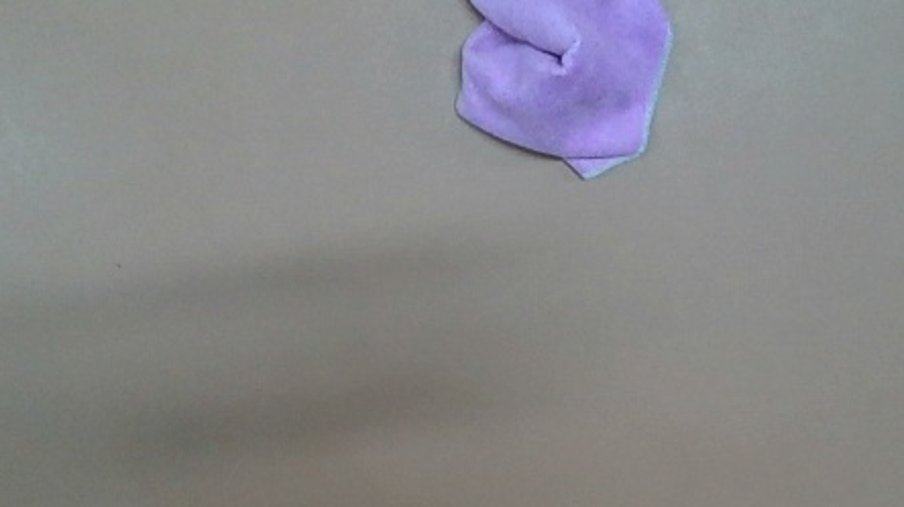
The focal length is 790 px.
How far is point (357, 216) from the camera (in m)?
0.574
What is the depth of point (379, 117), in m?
0.557
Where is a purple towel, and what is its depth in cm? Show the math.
Location: (567, 53)
Edges: (480, 25), (662, 69)
Apparent size = sqrt((662 - 480)**2 + (69 - 25)**2) = 187 px
Actual size ~ 12.9 cm
Depth = focal length * actual size / apparent size = 790 * 12.9 / 187 = 54.5 cm
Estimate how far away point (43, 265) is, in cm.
58.1
